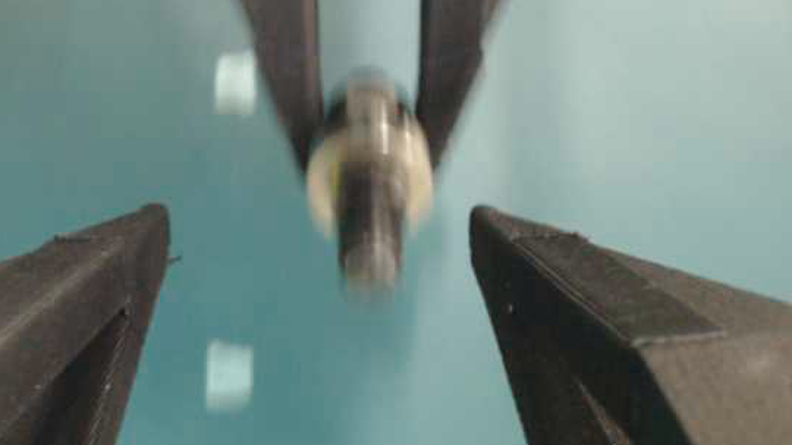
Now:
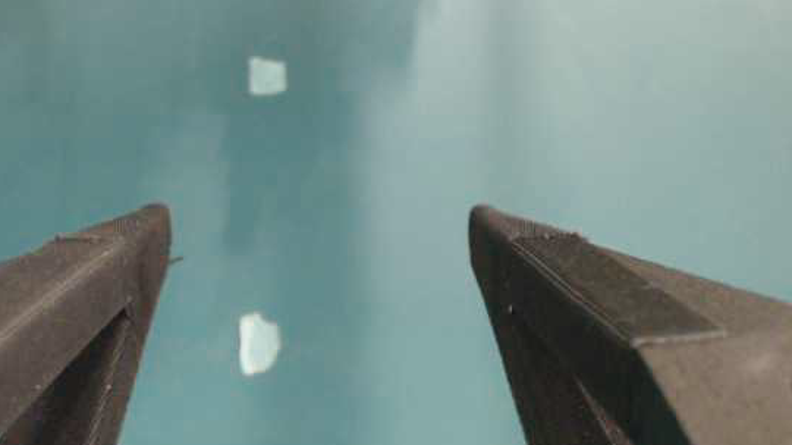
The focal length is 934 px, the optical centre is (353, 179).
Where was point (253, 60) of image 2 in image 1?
[209, 352]
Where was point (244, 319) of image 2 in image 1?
out of view
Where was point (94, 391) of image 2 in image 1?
on the gripper
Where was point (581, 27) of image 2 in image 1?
hidden
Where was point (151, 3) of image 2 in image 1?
hidden
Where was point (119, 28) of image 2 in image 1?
hidden
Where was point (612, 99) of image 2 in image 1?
hidden
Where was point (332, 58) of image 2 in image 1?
[311, 346]
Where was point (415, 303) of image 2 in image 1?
out of view
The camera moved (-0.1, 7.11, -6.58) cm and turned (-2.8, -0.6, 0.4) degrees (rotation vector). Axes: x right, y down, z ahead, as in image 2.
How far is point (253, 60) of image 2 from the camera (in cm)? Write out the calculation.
Same point in image 1: (209, 352)
Lens distortion: small
Without the rotation = (209, 352) rotated by (2.8, 0.6, -0.4) degrees = (221, 306)
Parallax in y = 306 - 60 = 246 px
Pixels from centre = 306 - 179 = 127 px
Depth = (focal length * move down - pixels from centre * move ahead) / parallax = (934 * 7.11 - 127 * (-6.58)) / 246 = (6640.74 - (-835.66)) / 246 = 7476.4 / 246 = 30.4 cm
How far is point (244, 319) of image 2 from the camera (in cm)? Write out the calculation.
Same point in image 1: out of view, so can't triangulate
Depth by eye: about 27.4 cm
